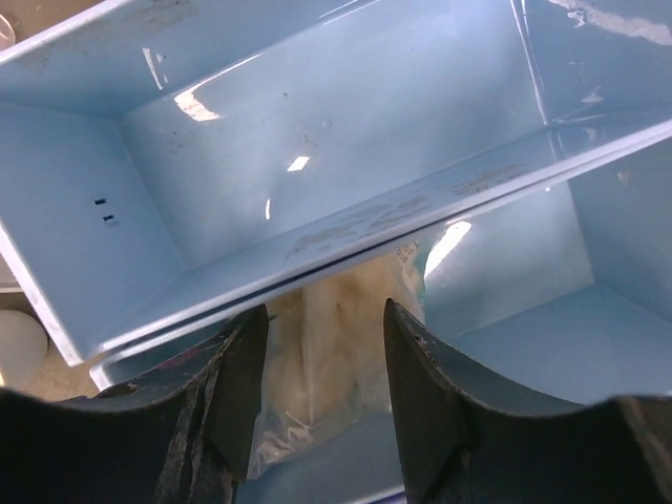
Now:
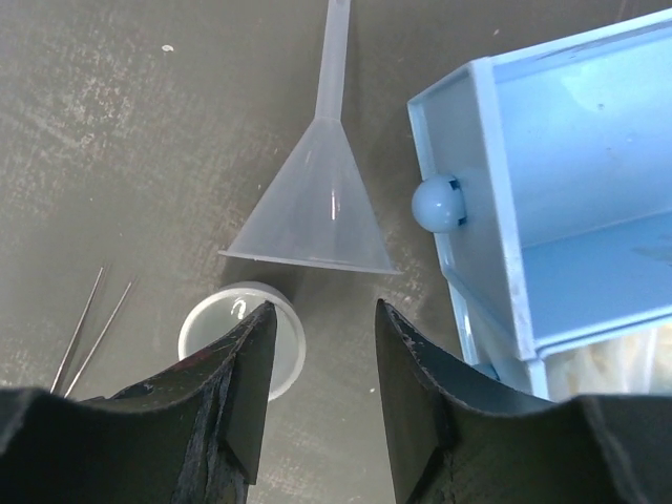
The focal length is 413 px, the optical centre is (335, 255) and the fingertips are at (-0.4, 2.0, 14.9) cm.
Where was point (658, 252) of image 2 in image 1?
[310, 238]
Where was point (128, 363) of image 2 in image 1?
out of view
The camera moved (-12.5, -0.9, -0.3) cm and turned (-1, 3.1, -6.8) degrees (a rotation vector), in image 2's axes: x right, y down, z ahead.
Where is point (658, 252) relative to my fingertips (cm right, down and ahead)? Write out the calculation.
Same point in image 1: (310, 238)
Lens distortion: small
Corrected for the turn = (310, 238) rotated by (1, -3.1, 6.8) degrees = (290, 227)
Disparity in x = 290 - 658 = -368 px
Pixels from centre = 290 - 335 = -45 px
Depth = (focal length * move right - pixels from centre * move ahead) / disparity = (413 * (-12.5) - (-45) * (-0.3)) / (-368) = (-5162.5 - 13.5) / (-368) = -5176 / (-368) = 14.1 cm
Right of the camera: about 11.2 cm
Down from the camera: about -0.1 cm
From the fingertips = (right, down, depth) - fingertips = (11.2, -0.1, 14.1) - (-0.4, 2.0, 14.9) = (11.6, -2.1, -0.8) cm
Between the fingers? no
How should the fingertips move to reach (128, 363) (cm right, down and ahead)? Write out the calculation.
Same point in image 1: out of view, so can't triangulate
Estimated depth: about 18.9 cm
Right of the camera = (x - centre x) * depth / focal length = (128 - 335) * 18.9 / 413 = -9.5 cm
Down from the camera = (y - centre y) * depth / focal length = (363 - 255) * 18.9 / 413 = 4.9 cm
From the fingertips = (right, down, depth) - fingertips = (-9.5, 4.9, 18.9) - (-0.4, 2.0, 14.9) = (-9.1, 2.9, 4.0) cm
Between the fingers? no
